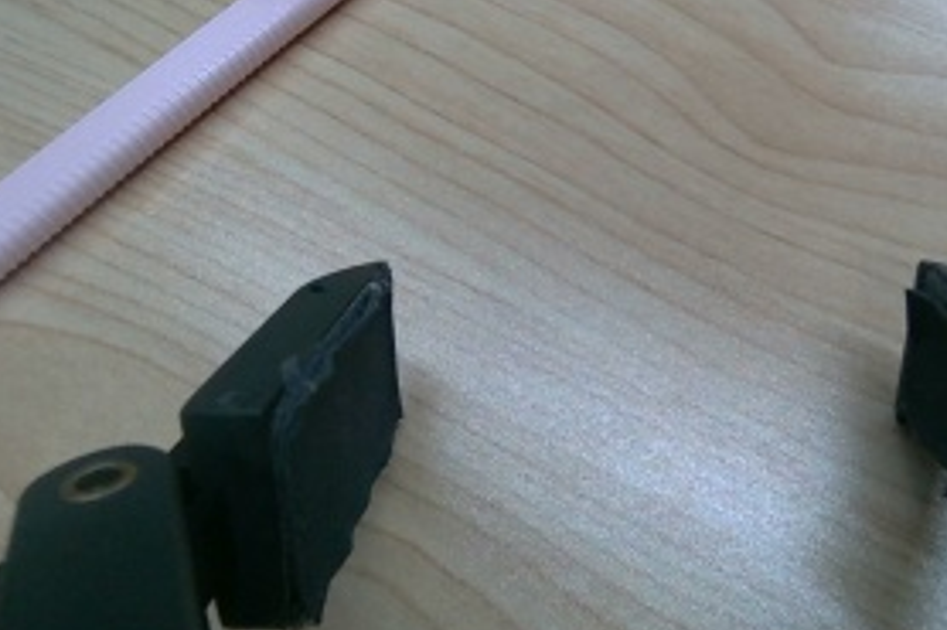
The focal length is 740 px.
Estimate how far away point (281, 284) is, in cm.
11.6
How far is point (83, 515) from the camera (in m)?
0.055
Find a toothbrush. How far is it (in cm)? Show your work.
Location: (172, 100)
Edge pixels: (148, 73), (190, 126)
Span in the image = √((190 - 148)² + (126 - 73)²) = 68 px
Real span ≈ 1.2 cm
Depth = focal length · real span / span in the image = 740 · 1.2 / 68 = 13.1 cm
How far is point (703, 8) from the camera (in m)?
0.146
